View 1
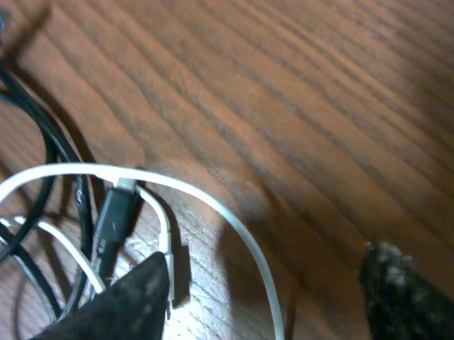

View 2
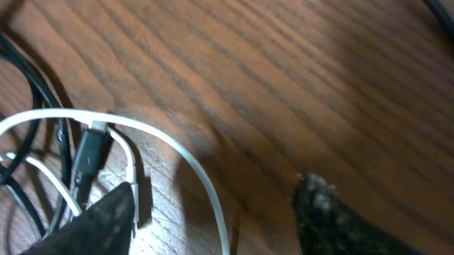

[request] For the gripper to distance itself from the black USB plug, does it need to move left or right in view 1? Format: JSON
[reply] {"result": "right"}
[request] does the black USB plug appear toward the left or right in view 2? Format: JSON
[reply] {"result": "left"}
